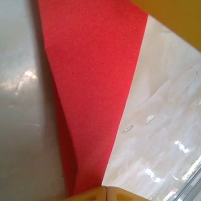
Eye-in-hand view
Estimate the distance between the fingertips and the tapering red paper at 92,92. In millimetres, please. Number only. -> 49
